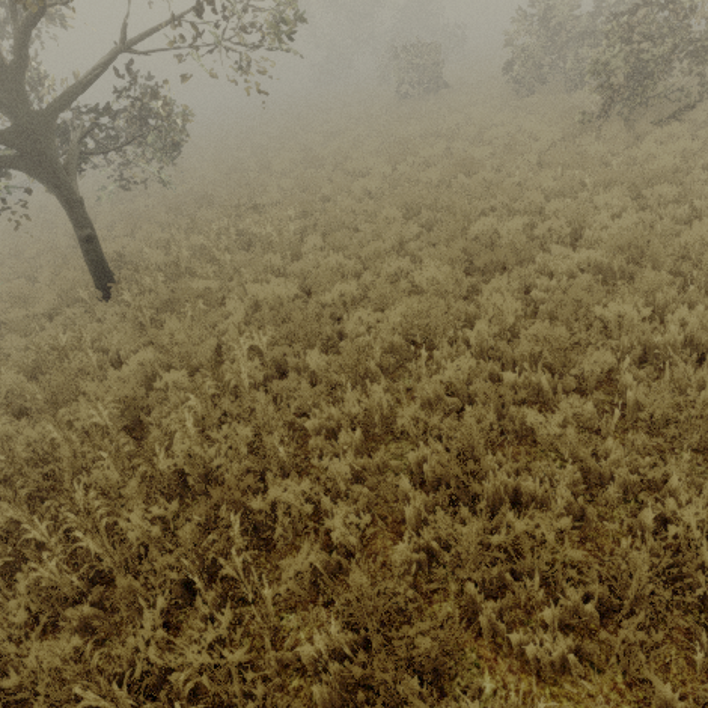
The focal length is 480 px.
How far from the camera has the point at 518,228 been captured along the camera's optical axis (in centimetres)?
781

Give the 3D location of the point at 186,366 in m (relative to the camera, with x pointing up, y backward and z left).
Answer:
(-0.15, -7.05, 2.46)

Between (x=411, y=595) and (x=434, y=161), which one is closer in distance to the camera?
(x=411, y=595)

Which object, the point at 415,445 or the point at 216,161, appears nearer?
the point at 415,445

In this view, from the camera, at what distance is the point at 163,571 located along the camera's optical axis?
14.0 feet

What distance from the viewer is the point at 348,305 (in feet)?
24.4

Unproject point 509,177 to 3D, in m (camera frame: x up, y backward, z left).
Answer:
(4.25, -11.17, -3.70)

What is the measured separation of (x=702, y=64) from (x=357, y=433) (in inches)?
490

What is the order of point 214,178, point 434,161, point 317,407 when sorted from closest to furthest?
1. point 317,407
2. point 434,161
3. point 214,178

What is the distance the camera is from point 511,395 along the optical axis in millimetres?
5154

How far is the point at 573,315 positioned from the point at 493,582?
3.06 meters

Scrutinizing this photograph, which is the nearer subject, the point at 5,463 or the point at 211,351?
the point at 5,463

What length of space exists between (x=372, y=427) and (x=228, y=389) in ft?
6.55

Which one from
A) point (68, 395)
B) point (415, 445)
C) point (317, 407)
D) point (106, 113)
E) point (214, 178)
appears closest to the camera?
point (415, 445)

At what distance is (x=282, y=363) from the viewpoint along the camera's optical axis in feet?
21.5

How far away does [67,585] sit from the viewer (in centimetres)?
439

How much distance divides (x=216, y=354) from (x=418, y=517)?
4471 mm

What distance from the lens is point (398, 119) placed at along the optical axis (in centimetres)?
1877

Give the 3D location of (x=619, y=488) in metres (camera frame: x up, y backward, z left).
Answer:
(-1.08, -4.16, -2.19)

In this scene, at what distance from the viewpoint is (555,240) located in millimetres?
7710

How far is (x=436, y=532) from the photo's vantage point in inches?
165

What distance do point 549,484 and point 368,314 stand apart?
382cm
